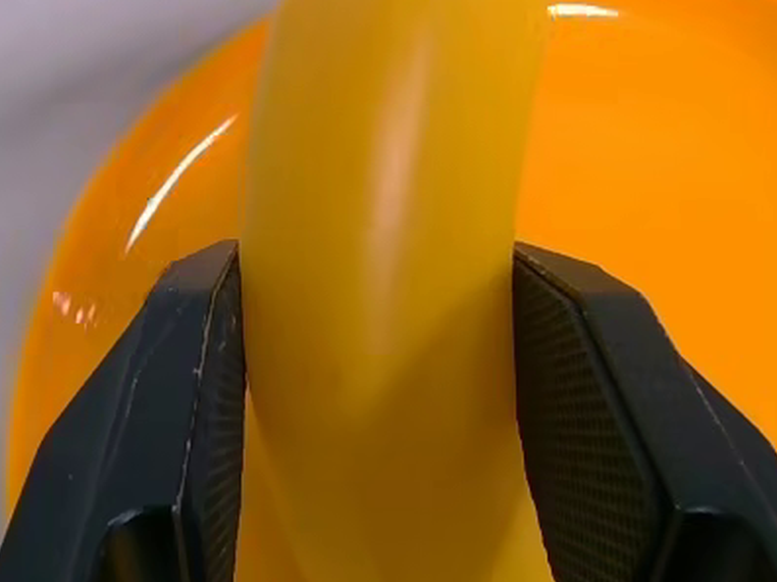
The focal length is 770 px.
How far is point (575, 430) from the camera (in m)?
0.07
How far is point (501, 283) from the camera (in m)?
0.09
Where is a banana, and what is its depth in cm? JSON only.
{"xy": [401, 238], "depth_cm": 8.5}
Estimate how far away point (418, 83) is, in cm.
8.7
